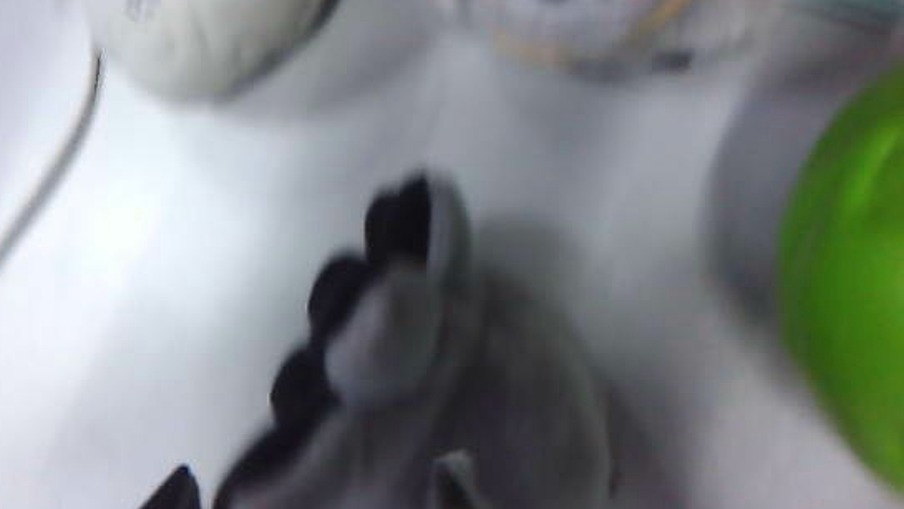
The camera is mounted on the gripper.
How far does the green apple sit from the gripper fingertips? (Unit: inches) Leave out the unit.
3.0
